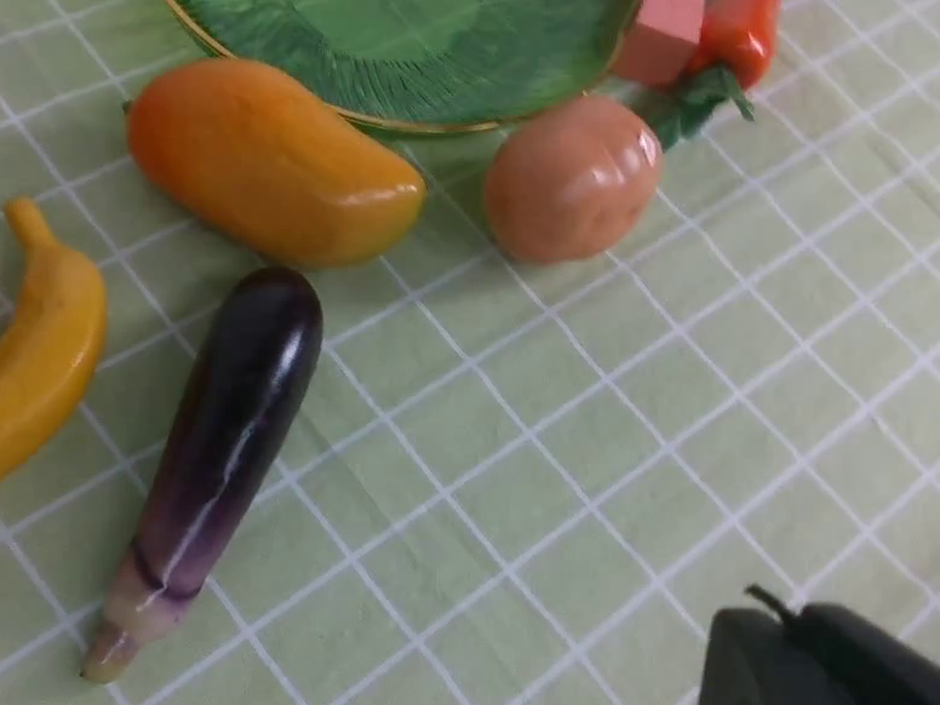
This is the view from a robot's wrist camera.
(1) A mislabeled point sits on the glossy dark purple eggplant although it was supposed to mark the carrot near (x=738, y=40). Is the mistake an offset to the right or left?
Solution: left
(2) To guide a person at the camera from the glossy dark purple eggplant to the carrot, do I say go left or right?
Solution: right
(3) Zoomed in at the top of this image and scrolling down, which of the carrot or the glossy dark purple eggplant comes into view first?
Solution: the carrot
